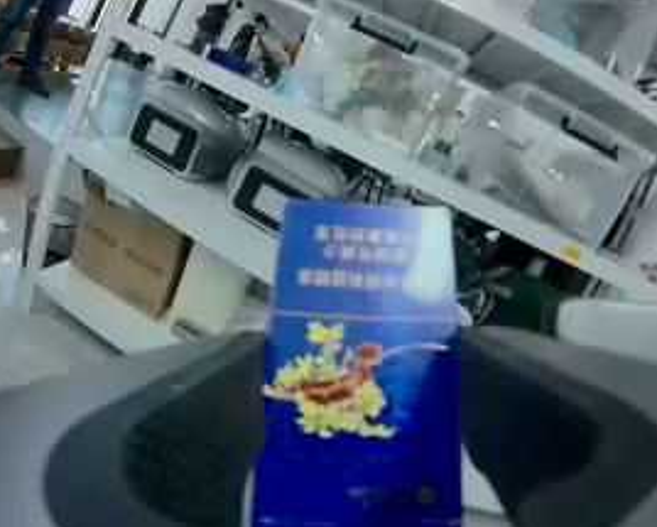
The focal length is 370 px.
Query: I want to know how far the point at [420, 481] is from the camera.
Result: 98 millimeters
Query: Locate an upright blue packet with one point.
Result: [356, 381]
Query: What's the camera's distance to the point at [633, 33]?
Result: 643 millimeters
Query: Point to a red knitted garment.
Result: I can't spot any red knitted garment.
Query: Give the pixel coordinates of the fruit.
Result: The camera can't see the fruit from here.
